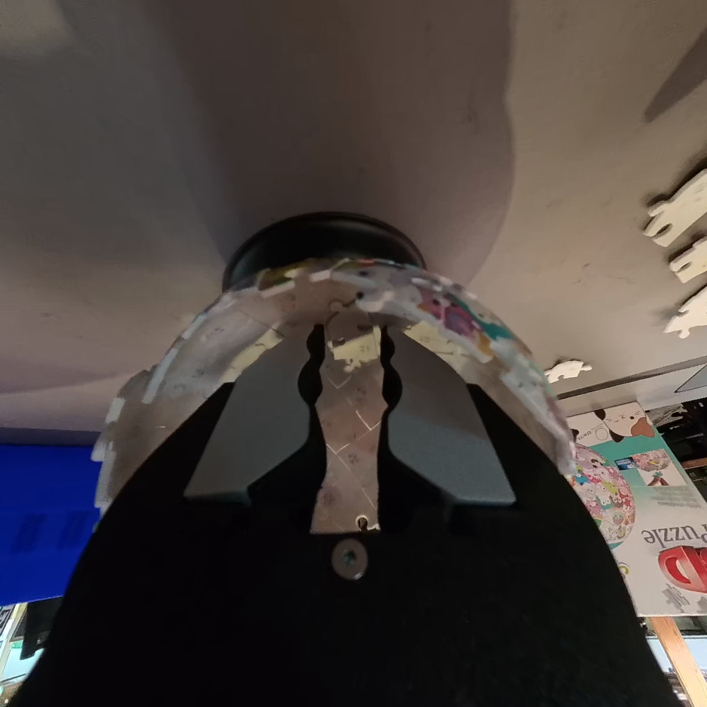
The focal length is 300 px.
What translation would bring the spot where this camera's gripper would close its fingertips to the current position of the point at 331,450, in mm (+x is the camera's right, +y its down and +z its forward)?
(-11, 61, 11)

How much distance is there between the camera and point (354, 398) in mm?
157

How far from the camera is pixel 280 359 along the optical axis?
0.102m

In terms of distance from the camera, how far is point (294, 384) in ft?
0.299

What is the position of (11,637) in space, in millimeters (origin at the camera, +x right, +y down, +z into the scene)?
(-3853, 3206, 3343)

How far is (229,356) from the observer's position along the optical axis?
3.81 inches

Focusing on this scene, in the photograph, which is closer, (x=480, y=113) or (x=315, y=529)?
(x=480, y=113)

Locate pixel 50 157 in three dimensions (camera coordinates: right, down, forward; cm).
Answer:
(-8.0, -5.2, 7.8)

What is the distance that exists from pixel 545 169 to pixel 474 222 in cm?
2.5

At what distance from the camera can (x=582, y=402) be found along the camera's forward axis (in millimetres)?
326

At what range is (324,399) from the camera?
0.156 meters

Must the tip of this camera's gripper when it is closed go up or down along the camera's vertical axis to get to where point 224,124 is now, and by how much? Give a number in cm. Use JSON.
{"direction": "up", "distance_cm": 4.9}

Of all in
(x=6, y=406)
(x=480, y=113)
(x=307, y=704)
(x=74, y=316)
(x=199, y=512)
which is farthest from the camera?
(x=6, y=406)

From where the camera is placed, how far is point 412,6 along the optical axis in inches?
2.50

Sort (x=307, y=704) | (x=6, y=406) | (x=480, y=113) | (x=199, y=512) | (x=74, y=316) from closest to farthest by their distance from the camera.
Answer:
(x=307, y=704)
(x=199, y=512)
(x=480, y=113)
(x=74, y=316)
(x=6, y=406)

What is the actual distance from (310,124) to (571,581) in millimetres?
115

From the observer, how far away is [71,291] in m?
0.116

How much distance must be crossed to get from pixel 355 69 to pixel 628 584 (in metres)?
0.457

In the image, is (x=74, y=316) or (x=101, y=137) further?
(x=74, y=316)

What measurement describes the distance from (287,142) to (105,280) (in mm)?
88

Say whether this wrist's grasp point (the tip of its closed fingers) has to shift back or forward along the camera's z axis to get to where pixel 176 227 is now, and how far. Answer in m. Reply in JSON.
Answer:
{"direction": "back", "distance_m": 0.044}

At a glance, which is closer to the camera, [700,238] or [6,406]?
[700,238]

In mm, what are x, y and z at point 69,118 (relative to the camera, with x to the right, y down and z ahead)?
(-69, -57, 72)

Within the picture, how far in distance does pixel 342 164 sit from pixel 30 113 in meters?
0.076

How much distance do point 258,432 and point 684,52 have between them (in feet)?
0.479

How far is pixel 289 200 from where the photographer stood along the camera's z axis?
96 millimetres

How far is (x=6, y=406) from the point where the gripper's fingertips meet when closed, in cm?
22.1
